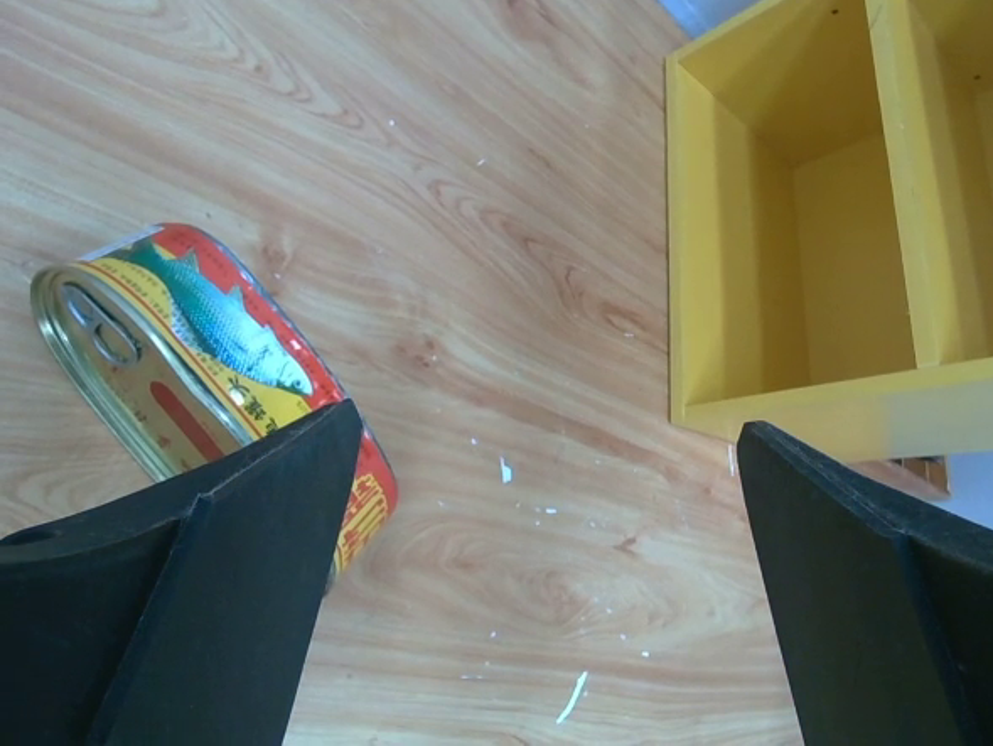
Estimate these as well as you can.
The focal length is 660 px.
<question>Give the distance from the end effector fingertips to the can seen at (186, 356). Roughly is fine. Say it as you would aloud.</question>
<answer>one hundred twenty-eight millimetres</answer>
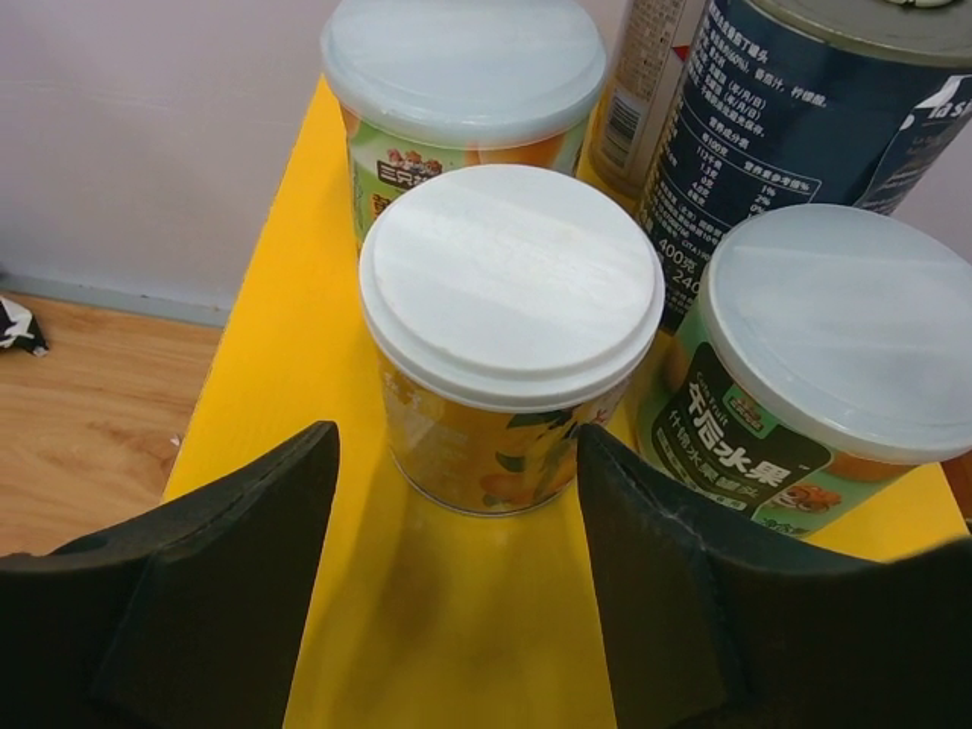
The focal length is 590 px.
<question>Give the distance from the end effector fingertips to the white-lidded small can seen at (514, 287). Roughly is fine. Say it as you would aloud.</question>
<answer>forty-nine millimetres</answer>
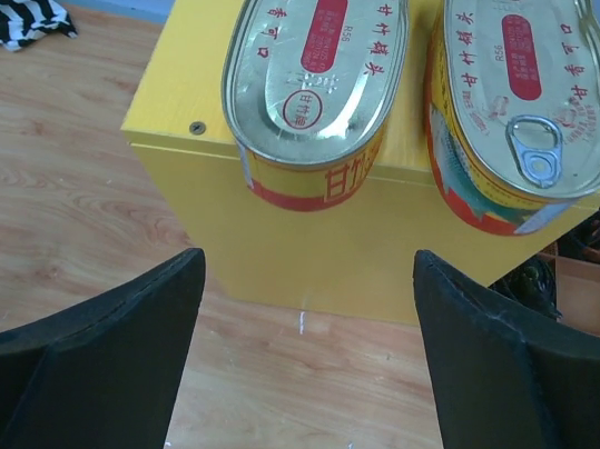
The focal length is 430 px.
<question>Give the distance from the end effector fingertips to the oval tin seen at (313, 67). Roughly is fine. Say it as you would aloud.</question>
<answer>seventy-nine millimetres</answer>
